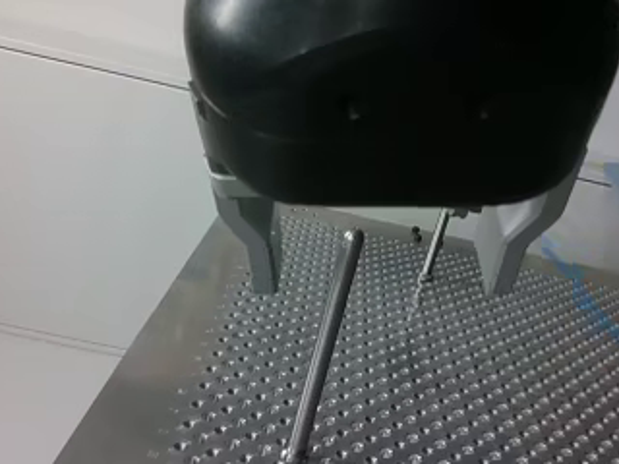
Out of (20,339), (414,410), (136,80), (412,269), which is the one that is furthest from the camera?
(20,339)

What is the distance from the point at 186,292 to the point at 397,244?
0.307m

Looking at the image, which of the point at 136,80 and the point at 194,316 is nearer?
the point at 194,316

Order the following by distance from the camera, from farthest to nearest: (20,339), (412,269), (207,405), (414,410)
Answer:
(20,339)
(412,269)
(414,410)
(207,405)

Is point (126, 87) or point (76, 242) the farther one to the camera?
point (76, 242)

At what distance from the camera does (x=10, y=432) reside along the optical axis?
3.953ft

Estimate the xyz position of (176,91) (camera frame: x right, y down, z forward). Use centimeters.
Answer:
(-26.8, -28.4, 122.0)

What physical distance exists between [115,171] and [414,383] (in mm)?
1003

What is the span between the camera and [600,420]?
1.548 ft

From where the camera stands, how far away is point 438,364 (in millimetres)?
501

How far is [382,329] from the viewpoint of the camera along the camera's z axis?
537 millimetres

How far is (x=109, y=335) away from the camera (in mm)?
1470

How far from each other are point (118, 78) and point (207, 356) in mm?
925

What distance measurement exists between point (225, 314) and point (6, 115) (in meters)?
0.998

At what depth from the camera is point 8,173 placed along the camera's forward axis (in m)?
1.324

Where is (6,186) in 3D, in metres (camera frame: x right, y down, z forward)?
(-0.664, -0.099, 1.336)

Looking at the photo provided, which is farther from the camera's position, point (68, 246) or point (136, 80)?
point (68, 246)

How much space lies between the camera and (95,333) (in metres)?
1.470

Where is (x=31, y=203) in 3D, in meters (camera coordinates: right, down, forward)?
(-0.615, -0.061, 1.347)

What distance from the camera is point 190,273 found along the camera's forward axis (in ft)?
1.842

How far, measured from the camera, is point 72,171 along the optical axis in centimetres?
130.8

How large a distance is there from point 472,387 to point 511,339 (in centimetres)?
11.1

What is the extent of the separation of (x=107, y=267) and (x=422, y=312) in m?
0.997
